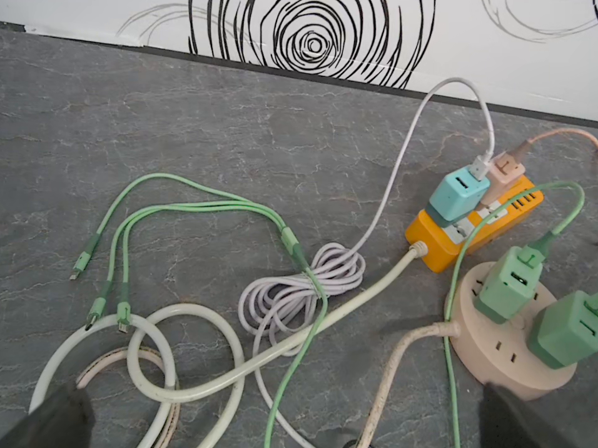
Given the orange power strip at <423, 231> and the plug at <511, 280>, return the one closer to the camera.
plug
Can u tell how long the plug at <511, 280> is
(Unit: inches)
2.5
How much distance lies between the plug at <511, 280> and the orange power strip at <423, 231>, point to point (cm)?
8.9
